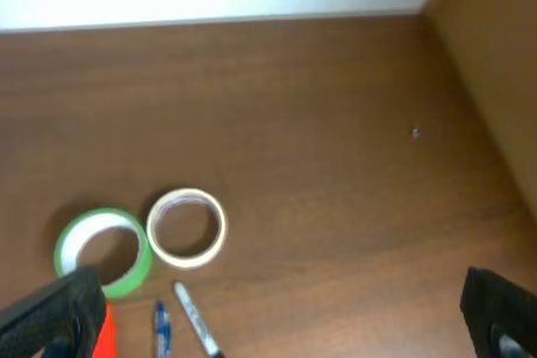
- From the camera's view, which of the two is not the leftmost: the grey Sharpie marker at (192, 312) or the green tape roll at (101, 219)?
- The grey Sharpie marker.
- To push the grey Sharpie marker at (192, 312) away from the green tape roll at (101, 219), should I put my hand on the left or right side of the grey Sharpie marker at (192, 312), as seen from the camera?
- Left.
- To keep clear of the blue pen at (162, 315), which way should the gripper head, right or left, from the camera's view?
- Right.
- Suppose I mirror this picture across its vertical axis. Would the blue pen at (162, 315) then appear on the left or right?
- Right.
